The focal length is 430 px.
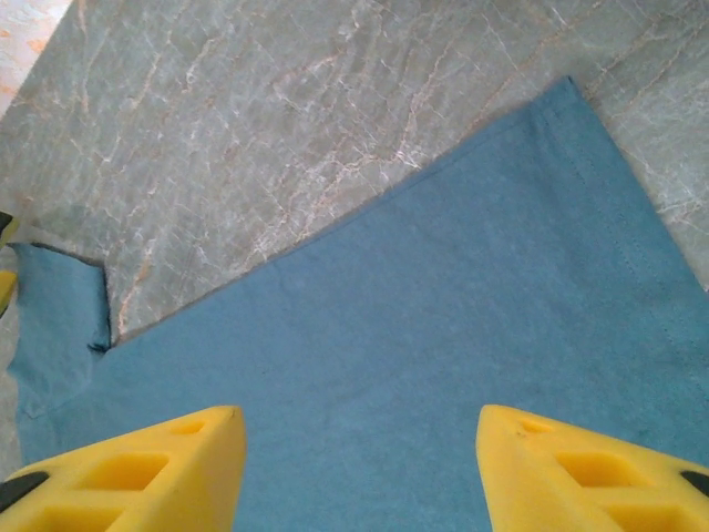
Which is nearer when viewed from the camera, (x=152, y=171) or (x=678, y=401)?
(x=678, y=401)

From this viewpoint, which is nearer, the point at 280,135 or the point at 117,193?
the point at 280,135

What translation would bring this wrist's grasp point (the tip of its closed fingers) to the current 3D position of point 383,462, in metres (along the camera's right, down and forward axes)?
(0.014, 0.082, 0.158)

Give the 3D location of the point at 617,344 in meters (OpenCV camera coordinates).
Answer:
(0.113, 0.036, 0.188)

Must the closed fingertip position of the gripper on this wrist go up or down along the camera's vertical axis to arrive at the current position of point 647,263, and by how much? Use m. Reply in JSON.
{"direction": "up", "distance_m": 0.035}

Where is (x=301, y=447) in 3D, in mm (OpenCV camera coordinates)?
(-37, 121, 282)

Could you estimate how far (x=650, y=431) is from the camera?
18.4 centimetres

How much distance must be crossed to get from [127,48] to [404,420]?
0.35 m

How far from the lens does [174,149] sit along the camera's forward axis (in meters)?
0.33

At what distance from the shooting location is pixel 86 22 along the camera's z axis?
371 millimetres

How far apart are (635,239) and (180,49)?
317 mm

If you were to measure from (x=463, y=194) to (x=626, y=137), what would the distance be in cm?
7.3

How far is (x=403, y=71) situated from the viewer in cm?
22.9

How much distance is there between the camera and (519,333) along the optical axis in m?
0.21

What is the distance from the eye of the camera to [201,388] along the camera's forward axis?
0.33 meters

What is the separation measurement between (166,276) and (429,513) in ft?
0.82

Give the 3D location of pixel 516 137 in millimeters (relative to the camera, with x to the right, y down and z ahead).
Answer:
(74, -58, 202)

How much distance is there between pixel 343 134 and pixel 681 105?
159 mm

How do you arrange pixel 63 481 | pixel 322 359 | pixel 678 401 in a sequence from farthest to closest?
1. pixel 322 359
2. pixel 678 401
3. pixel 63 481

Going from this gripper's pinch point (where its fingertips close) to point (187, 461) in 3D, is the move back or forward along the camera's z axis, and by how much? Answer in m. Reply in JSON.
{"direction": "back", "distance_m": 0.026}

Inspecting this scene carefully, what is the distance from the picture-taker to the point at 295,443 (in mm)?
285

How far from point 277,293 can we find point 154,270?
129 mm

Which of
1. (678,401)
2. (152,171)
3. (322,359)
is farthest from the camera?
(152,171)

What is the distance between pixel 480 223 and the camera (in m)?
0.21

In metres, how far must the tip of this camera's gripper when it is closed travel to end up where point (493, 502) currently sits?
0.03

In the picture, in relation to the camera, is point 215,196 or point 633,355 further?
point 215,196

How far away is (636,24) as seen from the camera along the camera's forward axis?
0.579 feet
